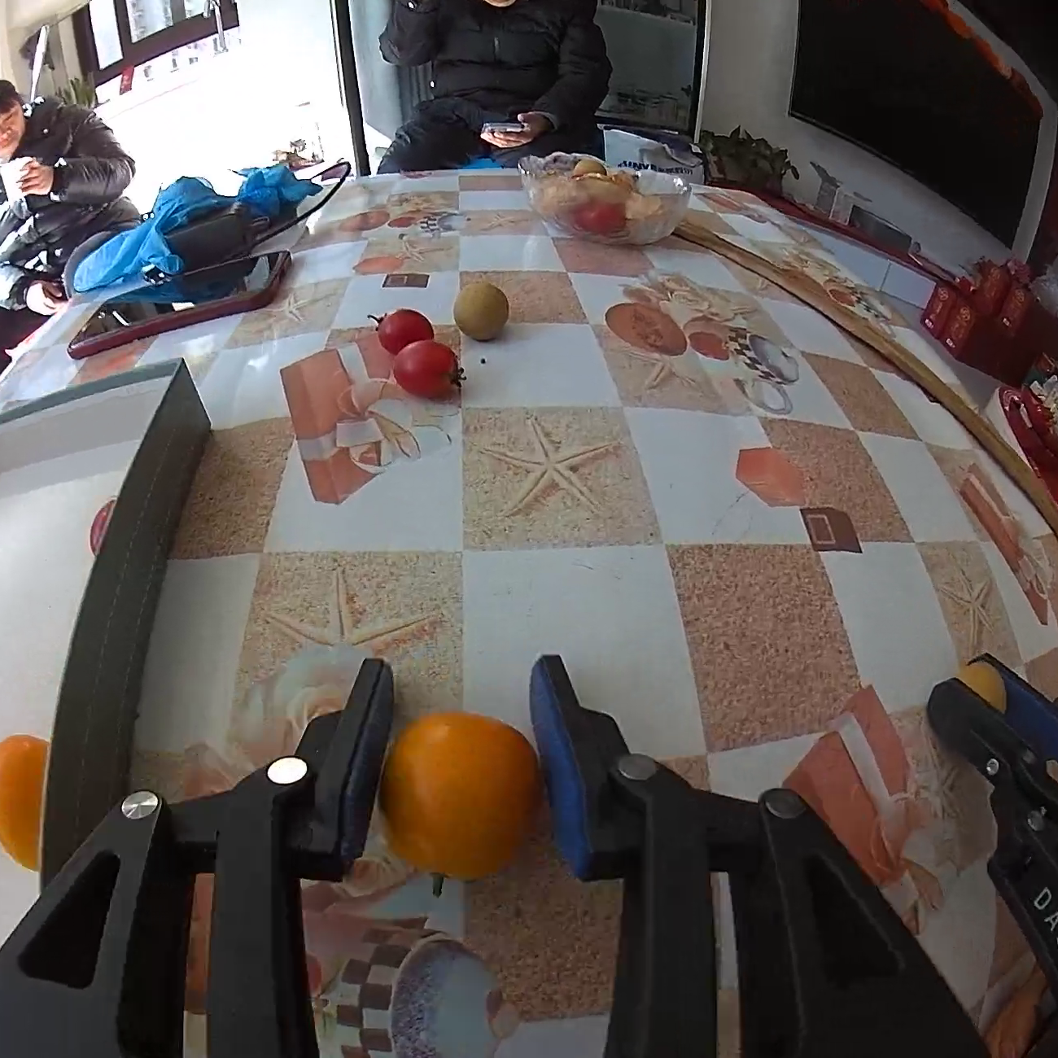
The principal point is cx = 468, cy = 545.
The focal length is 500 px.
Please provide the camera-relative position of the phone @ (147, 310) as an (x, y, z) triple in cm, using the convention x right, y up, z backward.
(-20.7, 16.2, -25.6)

